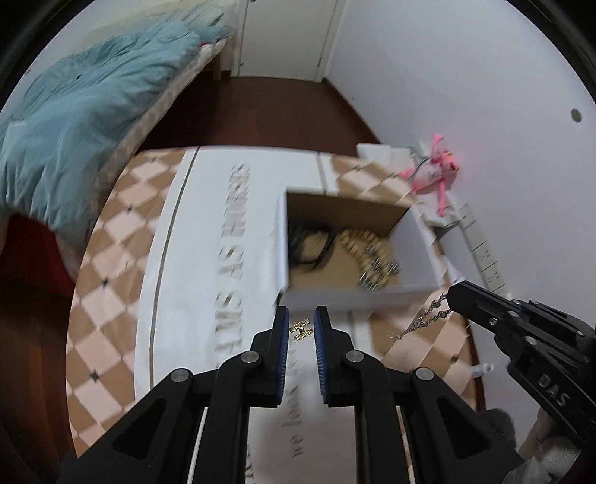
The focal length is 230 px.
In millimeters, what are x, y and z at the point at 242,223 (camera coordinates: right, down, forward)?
(-76, -39, 293)

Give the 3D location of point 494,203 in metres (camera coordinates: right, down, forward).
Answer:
(0.682, -0.176, 0.575)

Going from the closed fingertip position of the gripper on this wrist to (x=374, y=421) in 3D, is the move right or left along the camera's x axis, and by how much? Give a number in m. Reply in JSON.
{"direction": "right", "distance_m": 0.021}

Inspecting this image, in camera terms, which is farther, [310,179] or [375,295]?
[310,179]

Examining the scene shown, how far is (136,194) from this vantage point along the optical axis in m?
0.28

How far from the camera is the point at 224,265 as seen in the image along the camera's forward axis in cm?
25.8

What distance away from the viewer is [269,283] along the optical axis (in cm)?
25.9

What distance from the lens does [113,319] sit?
0.628ft

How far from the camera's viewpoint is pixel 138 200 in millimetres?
277

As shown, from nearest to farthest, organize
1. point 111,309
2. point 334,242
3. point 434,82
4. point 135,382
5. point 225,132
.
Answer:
1. point 135,382
2. point 111,309
3. point 334,242
4. point 434,82
5. point 225,132

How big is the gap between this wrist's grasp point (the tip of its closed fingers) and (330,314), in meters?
0.13

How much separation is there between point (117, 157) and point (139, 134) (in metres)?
0.11

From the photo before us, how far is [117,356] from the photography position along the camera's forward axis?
172mm

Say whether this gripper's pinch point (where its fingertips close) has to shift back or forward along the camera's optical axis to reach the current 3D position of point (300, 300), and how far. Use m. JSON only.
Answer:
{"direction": "forward", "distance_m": 0.074}

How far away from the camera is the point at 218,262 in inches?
10.18

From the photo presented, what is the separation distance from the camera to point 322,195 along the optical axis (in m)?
0.25

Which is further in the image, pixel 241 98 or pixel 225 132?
pixel 241 98

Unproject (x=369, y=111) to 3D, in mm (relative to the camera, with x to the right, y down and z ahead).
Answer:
(464, -960, 1275)

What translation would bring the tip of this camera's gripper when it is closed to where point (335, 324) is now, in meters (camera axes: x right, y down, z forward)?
(0.040, 0.046, 0.118)

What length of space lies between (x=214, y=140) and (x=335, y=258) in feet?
3.65

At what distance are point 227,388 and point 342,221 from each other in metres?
0.26

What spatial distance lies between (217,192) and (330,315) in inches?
9.11

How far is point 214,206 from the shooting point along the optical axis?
11.75 inches

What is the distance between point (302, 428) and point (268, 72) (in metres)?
2.53

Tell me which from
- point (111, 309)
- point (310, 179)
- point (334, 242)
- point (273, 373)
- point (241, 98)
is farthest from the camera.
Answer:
point (241, 98)

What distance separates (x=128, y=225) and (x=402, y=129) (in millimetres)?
1250
